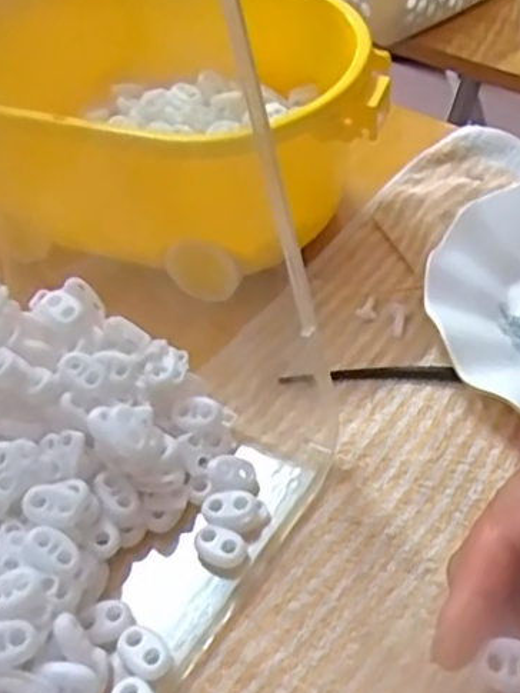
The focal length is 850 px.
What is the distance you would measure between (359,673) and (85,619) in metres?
0.103

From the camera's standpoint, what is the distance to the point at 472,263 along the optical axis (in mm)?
433

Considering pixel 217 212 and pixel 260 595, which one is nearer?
pixel 260 595

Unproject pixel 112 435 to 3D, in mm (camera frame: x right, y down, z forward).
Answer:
(-58, 35, 337)

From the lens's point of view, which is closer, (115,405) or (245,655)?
(245,655)

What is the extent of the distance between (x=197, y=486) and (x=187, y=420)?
2.8 centimetres

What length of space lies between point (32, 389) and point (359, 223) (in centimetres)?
22.1

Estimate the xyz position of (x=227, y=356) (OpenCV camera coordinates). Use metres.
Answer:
(-0.015, 0.005, 0.398)

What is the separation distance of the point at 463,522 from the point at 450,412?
57mm

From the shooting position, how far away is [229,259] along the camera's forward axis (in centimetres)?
42.3

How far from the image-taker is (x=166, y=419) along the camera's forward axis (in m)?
0.366

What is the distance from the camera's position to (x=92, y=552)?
33.3 cm

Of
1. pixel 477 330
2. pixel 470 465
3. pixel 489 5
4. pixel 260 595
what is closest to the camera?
pixel 260 595

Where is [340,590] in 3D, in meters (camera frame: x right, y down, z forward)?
(0.032, 0.095, 0.334)

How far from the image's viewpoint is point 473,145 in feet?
1.726

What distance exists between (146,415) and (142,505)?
3.6 centimetres

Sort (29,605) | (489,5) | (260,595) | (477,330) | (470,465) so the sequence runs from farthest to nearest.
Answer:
1. (489,5)
2. (477,330)
3. (470,465)
4. (260,595)
5. (29,605)

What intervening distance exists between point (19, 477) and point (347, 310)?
18.3cm

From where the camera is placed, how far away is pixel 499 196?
45.2 centimetres

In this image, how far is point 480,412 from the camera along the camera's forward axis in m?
0.385

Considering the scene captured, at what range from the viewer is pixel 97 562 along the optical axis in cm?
33.1

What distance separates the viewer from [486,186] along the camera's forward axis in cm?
49.3

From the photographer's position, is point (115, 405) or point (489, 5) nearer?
point (115, 405)
